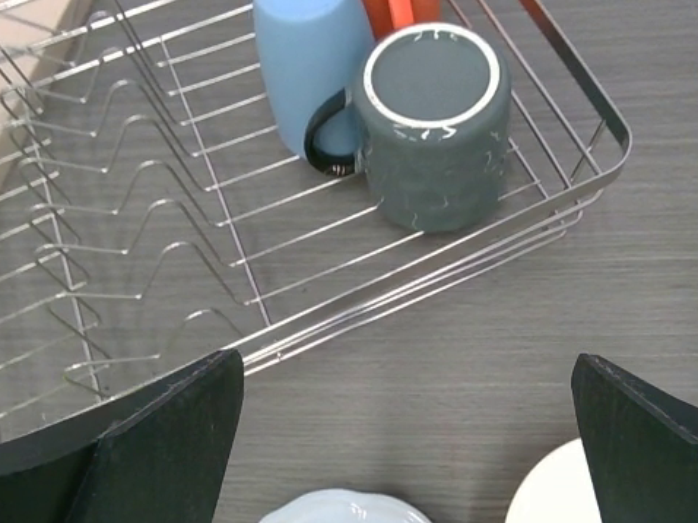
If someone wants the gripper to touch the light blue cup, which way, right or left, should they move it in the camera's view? left
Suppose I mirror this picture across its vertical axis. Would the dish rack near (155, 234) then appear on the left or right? right
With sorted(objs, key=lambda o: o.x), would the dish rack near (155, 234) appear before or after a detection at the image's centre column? before
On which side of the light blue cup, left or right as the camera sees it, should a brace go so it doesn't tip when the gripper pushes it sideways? left
